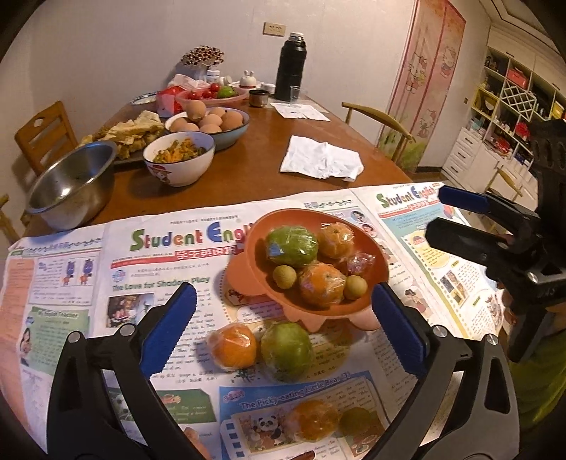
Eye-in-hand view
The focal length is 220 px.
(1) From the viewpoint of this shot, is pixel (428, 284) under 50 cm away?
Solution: yes
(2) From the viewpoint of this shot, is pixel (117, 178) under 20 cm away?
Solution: no
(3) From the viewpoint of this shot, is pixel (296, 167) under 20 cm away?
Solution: no
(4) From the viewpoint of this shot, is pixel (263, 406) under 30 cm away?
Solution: yes
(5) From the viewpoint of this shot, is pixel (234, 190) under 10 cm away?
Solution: no
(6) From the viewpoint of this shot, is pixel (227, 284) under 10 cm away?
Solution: no
